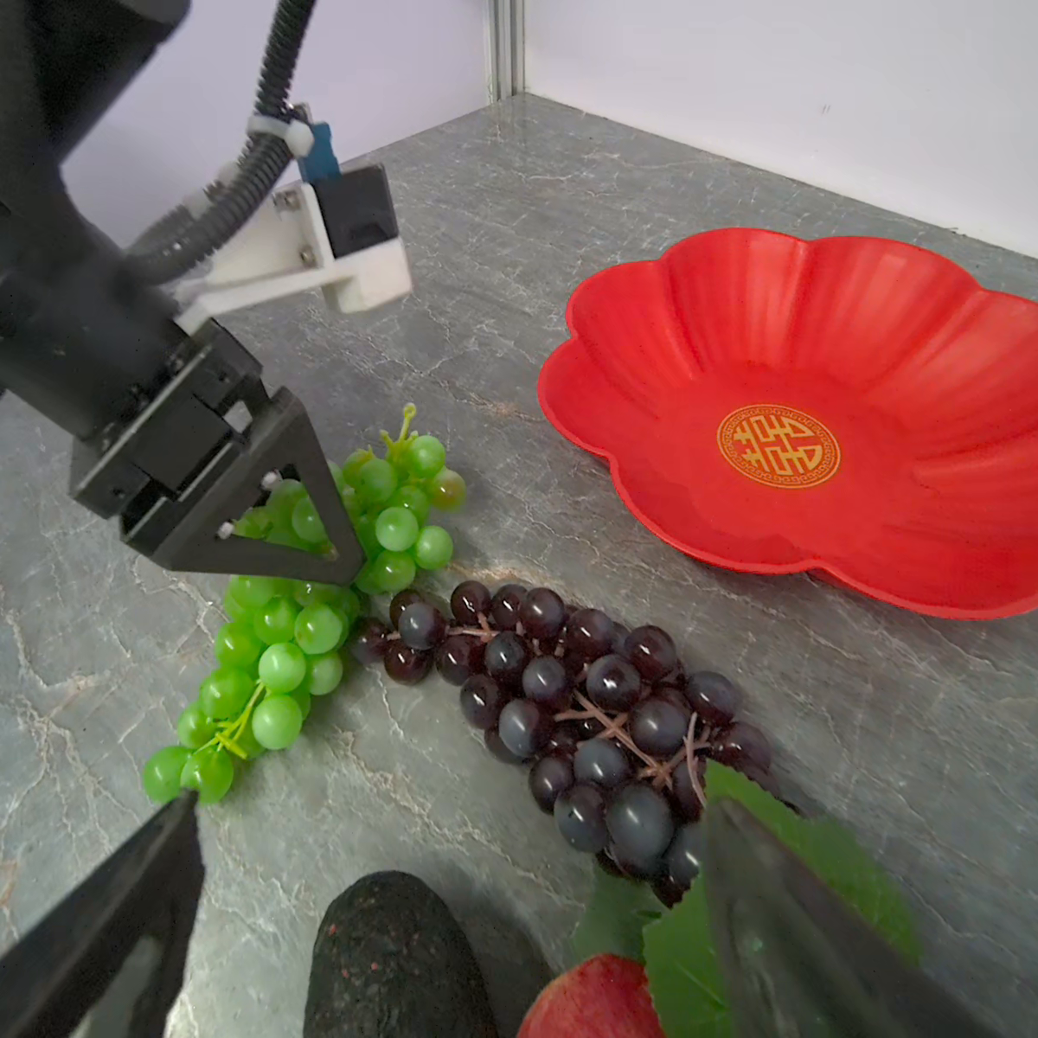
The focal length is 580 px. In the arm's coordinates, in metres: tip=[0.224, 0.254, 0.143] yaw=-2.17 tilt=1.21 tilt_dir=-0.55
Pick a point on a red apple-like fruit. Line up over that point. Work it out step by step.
Red apple-like fruit: pixel (592, 1003)
Going straight down, the gripper lands at: (486, 948)
Error right in the picture ≈ 0.029 m
Error up in the picture ≈ -0.016 m
Picture right, in the arm's axes = (cos(yaw), sin(yaw)) = (cos(-2.17), sin(-2.17)) = (-0.564, -0.826)
Picture up, in the arm's axes = (-sin(yaw), cos(yaw)) = (0.826, -0.564)
Move = error right × picture right + error up × picture up = 0.029 × (-0.564, -0.826) + (-0.016) × (0.826, -0.564) = (-0.030, -0.015) m
Target = tip + move = (0.224, 0.254) + (-0.030, -0.015) = (0.194, 0.239) m
Distance to move = √((-0.030)² + (-0.015)²) = 0.034 m
Lined up before the move (within 0.02 m)? 0.034 ≥ 0.02, so no
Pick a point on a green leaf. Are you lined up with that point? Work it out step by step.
Green leaf: pixel (621, 910)
Going straight down, the gripper lands at: (486, 948)
Error right in the picture ≈ 0.046 m
Error up in the picture ≈ 0.009 m
Picture right, in the arm's axes = (cos(yaw), sin(yaw)) = (cos(-2.17), sin(-2.17)) = (-0.564, -0.826)
Picture up, in the arm's axes = (-sin(yaw), cos(yaw)) = (0.826, -0.564)
Move = error right × picture right + error up × picture up = 0.046 × (-0.564, -0.826) + 0.009 × (0.826, -0.564) = (-0.019, -0.043) m
Target = tip + move = (0.224, 0.254) + (-0.019, -0.043) = (0.205, 0.211) m
Distance to move = √((-0.019)² + (-0.043)²) = 0.047 m
Lined up (within 0.02 m)? 0.047 ≥ 0.02, so no
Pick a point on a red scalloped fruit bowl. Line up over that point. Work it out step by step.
Red scalloped fruit bowl: pixel (840, 413)
Going straight down, the gripper lands at: (486, 948)
Error right in the picture ≈ 0.207 m
Error up in the picture ≈ 0.220 m
Picture right, in the arm's axes = (cos(yaw), sin(yaw)) = (cos(-2.17), sin(-2.17)) = (-0.564, -0.826)
Picture up, in the arm's axes = (-sin(yaw), cos(yaw)) = (0.826, -0.564)
Move = error right × picture right + error up × picture up = 0.207 × (-0.564, -0.826) + 0.220 × (0.826, -0.564) = (0.065, -0.295) m
Target = tip + move = (0.224, 0.254) + (0.065, -0.295) = (0.289, -0.041) m
Distance to move = √(0.065² + (-0.295)²) = 0.302 m
Lined up before the move (within 0.02 m)? 0.302 ≥ 0.02, so no
